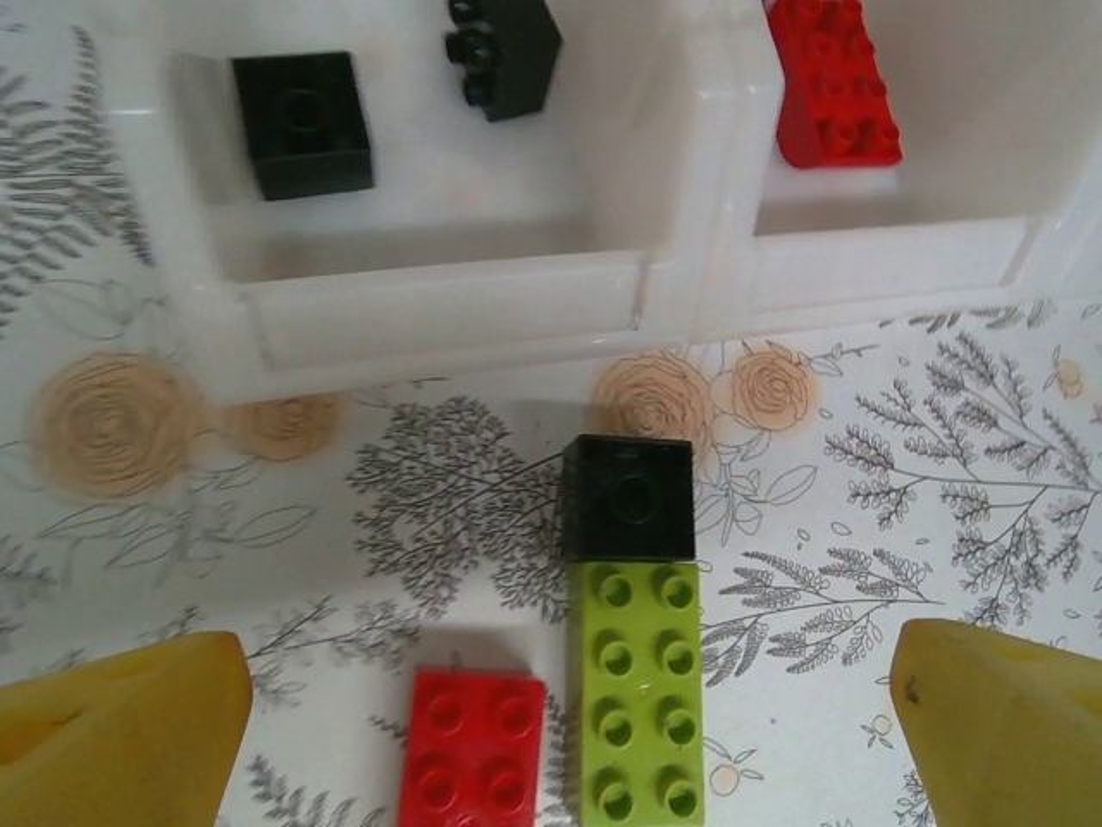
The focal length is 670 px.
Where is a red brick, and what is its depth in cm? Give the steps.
Location: (474, 750)
Opposite edges: (406, 744), (541, 757)
Size in the image = sqrt((541 - 406)**2 + (757 - 744)**2) = 136 px
Actual size ~ 3.2 cm
Distance = focal length * actual size / size in the image = 670 * 3.2 / 136 = 15.8 cm
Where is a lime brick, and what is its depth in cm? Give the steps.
Location: (636, 691)
Opposite edges: (570, 694), (701, 694)
Size in the image = 701 - 570 = 131 px
Actual size ~ 3.3 cm
Distance = focal length * actual size / size in the image = 670 * 3.3 / 131 = 16.9 cm
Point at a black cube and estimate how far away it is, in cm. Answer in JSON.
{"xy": [632, 497], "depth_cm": 17.5}
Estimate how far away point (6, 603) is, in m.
0.160
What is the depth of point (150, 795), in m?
0.074
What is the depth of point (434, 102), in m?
0.211
